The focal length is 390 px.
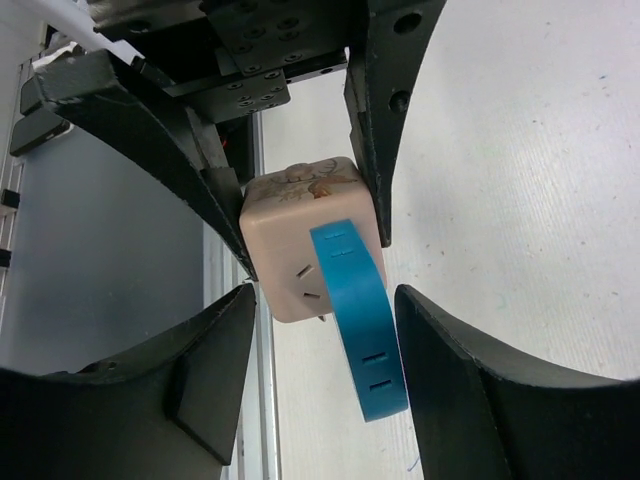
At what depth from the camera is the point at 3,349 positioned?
621 millimetres

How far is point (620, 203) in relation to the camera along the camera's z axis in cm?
31.1

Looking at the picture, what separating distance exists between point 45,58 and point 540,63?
0.88m

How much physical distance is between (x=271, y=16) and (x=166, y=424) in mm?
104

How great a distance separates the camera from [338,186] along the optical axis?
16.6 cm

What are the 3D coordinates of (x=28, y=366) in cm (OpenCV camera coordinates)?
(-45.0, 18.1, 58.4)

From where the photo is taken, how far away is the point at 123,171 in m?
0.59

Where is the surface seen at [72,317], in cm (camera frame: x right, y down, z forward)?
(-37.3, 10.4, 56.8)

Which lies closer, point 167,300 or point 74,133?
point 167,300

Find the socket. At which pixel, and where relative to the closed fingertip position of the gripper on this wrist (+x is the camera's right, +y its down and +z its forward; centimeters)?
[291, 241], offset (-1.4, -2.0, 1.3)

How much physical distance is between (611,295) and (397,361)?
26.4 cm

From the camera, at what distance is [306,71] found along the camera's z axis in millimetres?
172

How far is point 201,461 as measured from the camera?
0.09 metres

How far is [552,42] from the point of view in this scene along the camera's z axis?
363mm

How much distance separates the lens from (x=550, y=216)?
1.083 ft

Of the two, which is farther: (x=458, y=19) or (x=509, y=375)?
(x=458, y=19)

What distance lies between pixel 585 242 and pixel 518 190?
0.225ft

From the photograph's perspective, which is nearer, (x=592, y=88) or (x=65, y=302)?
(x=592, y=88)
